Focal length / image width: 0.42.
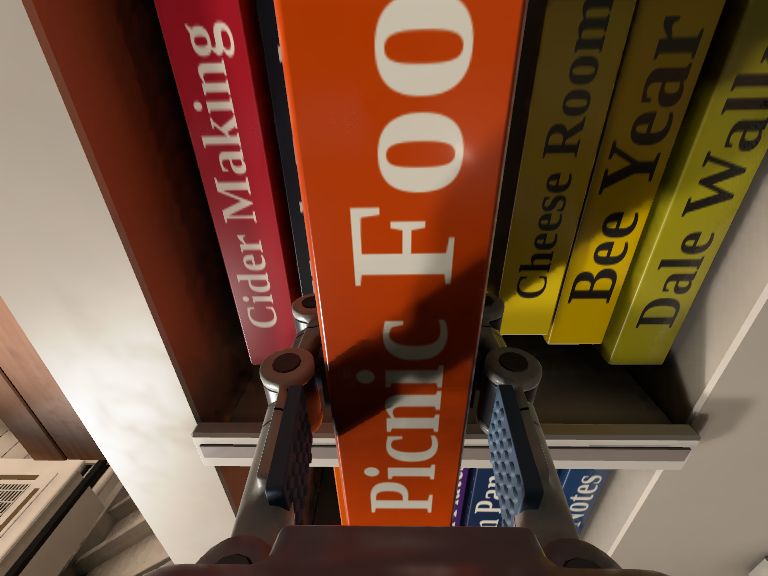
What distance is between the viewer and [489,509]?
307mm

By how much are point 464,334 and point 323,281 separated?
3.3cm

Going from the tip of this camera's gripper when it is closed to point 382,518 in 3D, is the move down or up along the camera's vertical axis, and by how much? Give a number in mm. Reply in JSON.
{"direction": "down", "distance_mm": 67}

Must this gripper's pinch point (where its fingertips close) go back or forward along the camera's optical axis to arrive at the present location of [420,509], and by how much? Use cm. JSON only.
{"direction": "back", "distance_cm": 3.0}

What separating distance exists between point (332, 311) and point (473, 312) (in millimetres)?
30

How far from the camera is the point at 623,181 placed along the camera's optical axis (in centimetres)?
17.4

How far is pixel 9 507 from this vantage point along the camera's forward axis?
8.221ft

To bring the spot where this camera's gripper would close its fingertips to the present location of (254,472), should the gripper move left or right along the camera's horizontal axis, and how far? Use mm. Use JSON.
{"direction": "left", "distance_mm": 33}

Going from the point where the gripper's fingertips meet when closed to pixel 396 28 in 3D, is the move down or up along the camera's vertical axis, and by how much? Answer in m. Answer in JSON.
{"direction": "up", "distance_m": 0.046}

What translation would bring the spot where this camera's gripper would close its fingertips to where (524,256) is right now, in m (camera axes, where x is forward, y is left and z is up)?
(0.048, -0.072, 0.026)

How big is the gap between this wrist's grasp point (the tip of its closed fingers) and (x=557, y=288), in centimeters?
11.1

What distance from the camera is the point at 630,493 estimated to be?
26.5 cm

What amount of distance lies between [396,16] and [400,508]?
0.125 m

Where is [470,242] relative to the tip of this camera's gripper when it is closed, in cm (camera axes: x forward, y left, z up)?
(-7.5, -1.1, 1.7)

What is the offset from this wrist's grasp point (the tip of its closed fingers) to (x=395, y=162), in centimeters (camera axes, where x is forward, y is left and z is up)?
(-8.2, 0.3, 3.0)

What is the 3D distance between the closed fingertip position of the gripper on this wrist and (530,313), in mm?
106

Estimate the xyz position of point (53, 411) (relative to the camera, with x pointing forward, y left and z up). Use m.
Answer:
(1.043, 1.009, -0.377)

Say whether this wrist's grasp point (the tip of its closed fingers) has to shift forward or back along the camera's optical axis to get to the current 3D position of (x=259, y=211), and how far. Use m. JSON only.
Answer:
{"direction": "forward", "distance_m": 0.039}

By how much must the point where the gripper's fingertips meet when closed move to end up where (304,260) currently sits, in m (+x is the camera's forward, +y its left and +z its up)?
(0.059, 0.051, 0.025)

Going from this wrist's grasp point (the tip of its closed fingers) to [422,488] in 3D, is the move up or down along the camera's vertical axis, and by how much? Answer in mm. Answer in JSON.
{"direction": "down", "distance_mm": 52}
